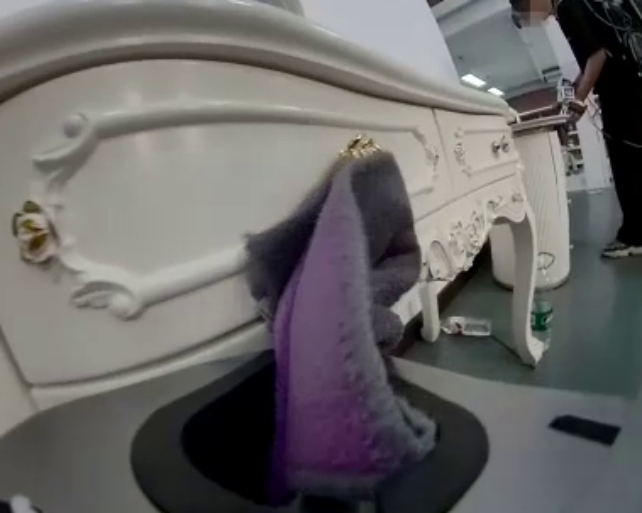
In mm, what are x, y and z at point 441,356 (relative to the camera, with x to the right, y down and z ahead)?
(435, 366, 871)

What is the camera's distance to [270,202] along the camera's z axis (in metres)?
0.114

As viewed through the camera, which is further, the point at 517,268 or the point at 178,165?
the point at 517,268

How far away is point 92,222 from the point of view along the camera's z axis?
0.224ft

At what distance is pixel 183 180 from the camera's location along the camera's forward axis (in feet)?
0.287

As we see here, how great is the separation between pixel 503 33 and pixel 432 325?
4.662 meters

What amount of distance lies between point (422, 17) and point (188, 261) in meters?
2.062

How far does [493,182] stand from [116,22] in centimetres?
50.0

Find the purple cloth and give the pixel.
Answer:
(339, 325)

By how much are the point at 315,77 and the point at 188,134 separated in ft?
0.318

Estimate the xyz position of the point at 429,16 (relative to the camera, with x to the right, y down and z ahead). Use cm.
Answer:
(81.5, -169.1, 131.1)

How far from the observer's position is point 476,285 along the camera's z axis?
47.90 inches

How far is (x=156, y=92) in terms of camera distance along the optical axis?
7.7 centimetres

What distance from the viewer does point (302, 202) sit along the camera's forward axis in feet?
0.417

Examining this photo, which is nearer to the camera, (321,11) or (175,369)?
(175,369)

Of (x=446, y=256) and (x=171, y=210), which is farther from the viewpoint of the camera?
(x=446, y=256)

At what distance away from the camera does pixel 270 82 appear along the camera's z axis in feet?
0.371

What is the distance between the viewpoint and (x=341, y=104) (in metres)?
0.157
